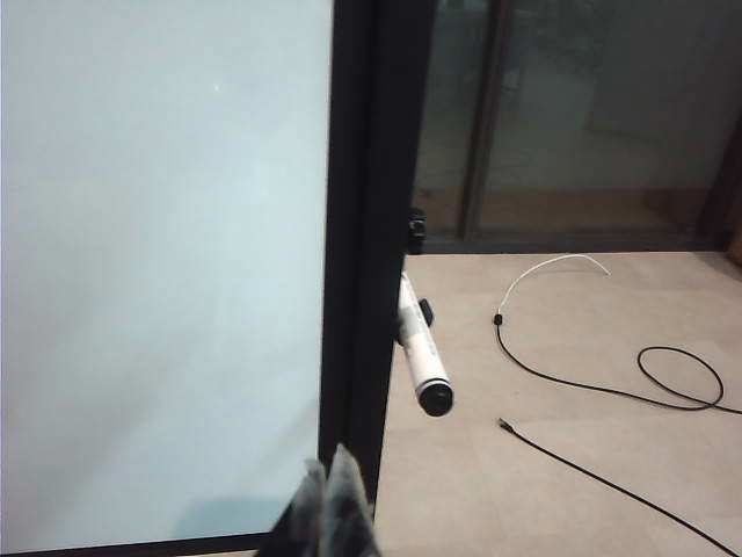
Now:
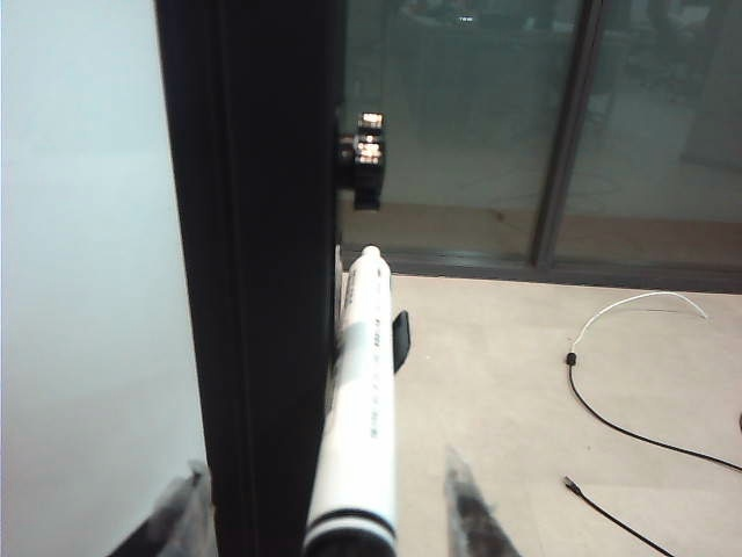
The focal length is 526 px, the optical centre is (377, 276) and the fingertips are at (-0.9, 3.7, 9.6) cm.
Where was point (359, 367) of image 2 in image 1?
[417, 327]
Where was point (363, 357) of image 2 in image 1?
[416, 323]
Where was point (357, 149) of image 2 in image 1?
[414, 228]
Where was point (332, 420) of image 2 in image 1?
[412, 350]
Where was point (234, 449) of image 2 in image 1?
[340, 376]
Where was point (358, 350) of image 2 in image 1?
[413, 320]
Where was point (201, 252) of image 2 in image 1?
[338, 279]
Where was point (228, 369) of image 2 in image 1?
[345, 334]
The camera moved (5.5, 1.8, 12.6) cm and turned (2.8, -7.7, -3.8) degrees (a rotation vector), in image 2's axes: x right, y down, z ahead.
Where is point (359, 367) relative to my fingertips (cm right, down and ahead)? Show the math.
In image 1: (417, 327)
Lens distortion: small
With the camera's turn undone = (417, 327) rotated by (-2.8, 7.7, 3.8) degrees = (485, 359)
Disparity in x = 485 - 359 = 126 px
Pixels from centre = 485 - 377 = 108 px
Depth = (focal length · move right - pixels from centre · move ahead) / disparity = (526 · 5.5 - 108 · 12.6) / 126 = (2893 - 1360.8) / 126 = 1532.2 / 126 = 12.2 cm
Right of the camera = (x - centre x) · depth / focal length = (359 - 377) · 12.2 / 526 = -0.4 cm
Down from the camera = (y - centre y) · depth / focal length = (367 - 276) · 12.2 / 526 = 2.1 cm
Offset = (right, down, depth) - fingertips = (-0.4, 2.1, 12.2) - (-0.9, 3.7, 9.6) = (0.5, -1.6, 2.6) cm
Would the fingertips close on that exact spot? no
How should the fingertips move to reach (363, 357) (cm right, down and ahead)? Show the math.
In image 1: (416, 323)
Lens distortion: small
With the camera's turn undone = (416, 323) rotated by (-2.8, 7.7, 3.8) degrees = (484, 355)
Disparity in x = 484 - 363 = 121 px
Pixels from centre = 484 - 377 = 107 px
Depth = (focal length · move right - pixels from centre · move ahead) / disparity = (526 · 5.5 - 107 · 12.6) / 121 = (2893 - 1348.2) / 121 = 1544.8 / 121 = 12.8 cm
Right of the camera = (x - centre x) · depth / focal length = (363 - 377) · 12.8 / 526 = -0.3 cm
Down from the camera = (y - centre y) · depth / focal length = (357 - 276) · 12.8 / 526 = 2.0 cm
Offset = (right, down, depth) - fingertips = (-0.3, 2.0, 12.8) - (-0.9, 3.7, 9.6) = (0.6, -1.7, 3.2) cm
Would the fingertips close on that exact spot? no
